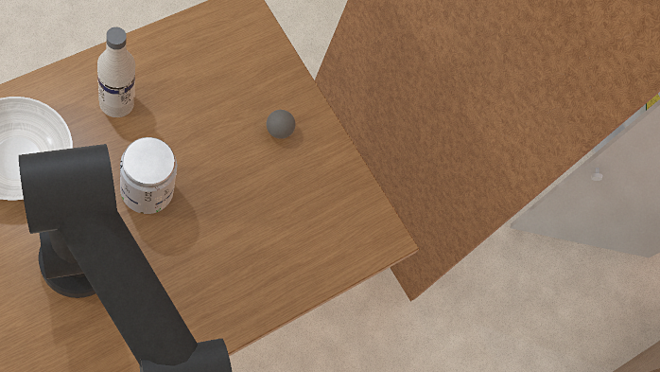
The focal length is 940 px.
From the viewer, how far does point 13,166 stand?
5.107 feet

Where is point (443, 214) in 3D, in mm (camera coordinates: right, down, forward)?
(264, 66, 2193)

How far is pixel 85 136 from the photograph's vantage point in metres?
1.605

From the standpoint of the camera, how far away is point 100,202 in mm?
1086

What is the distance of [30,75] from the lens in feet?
5.327

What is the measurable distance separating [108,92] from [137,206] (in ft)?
0.634

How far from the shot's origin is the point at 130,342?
1107 mm

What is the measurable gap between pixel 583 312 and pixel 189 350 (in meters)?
1.822

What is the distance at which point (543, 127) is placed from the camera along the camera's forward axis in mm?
1701

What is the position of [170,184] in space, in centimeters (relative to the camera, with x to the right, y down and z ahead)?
(-25.3, -0.3, 149.5)

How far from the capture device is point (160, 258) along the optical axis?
61.26 inches

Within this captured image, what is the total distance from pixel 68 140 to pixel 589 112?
863mm

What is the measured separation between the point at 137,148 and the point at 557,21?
705mm

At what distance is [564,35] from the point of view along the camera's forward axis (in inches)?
60.64

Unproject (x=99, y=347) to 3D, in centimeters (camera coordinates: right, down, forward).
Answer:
(-36.4, 25.5, 148.5)

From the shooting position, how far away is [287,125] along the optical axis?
1638mm
